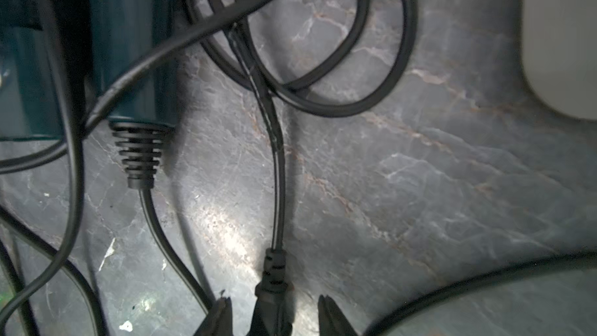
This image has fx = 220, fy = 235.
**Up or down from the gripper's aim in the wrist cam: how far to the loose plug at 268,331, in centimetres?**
Down 0.7cm

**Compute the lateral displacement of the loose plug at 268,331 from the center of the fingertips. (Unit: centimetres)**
Left 0.3cm

